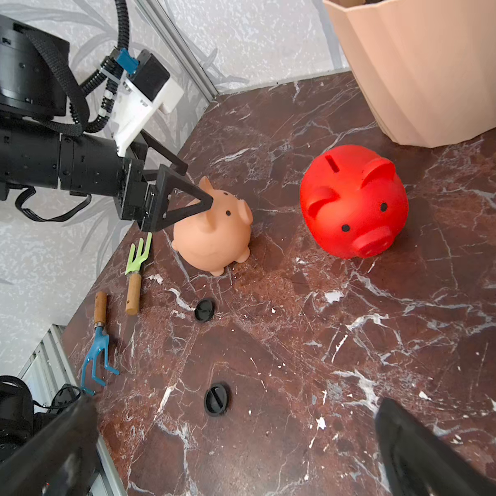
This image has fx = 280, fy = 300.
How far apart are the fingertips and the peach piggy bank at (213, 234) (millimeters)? 291 mm, roughly.
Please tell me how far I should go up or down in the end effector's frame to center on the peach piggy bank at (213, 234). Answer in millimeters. The gripper should go 63 mm down.
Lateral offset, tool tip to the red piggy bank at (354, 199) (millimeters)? 110 mm to the right, roughly.
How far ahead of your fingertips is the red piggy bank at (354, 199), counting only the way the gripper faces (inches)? 7.5 in from the fingertips.
